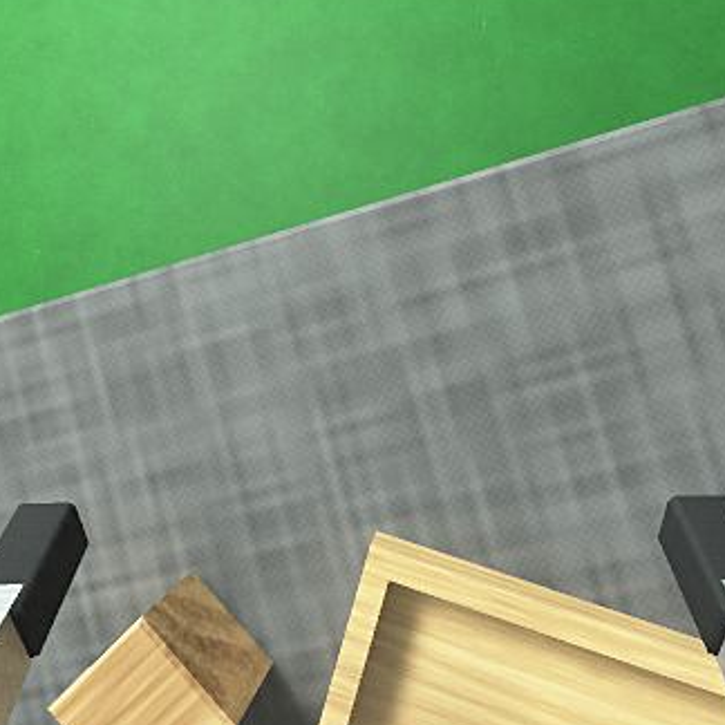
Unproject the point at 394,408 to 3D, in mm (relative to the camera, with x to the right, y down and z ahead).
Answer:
(8, 11, 172)

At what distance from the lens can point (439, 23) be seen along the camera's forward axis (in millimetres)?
921

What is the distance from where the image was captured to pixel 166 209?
991 mm

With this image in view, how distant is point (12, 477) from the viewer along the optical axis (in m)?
0.188

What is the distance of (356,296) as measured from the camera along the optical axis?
17.2 cm

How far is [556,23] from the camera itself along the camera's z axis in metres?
0.898

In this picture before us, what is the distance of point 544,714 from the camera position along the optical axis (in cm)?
16.7

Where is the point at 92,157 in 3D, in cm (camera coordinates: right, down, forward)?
(-40.5, -30.8, 100.4)

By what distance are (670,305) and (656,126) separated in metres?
0.043

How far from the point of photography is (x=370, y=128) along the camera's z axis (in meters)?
0.942

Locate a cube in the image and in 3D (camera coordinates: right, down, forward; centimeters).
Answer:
(164, 694), at (-4.2, 7.0, 15.1)

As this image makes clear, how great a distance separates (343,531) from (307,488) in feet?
0.045

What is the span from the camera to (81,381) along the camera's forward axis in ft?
0.603
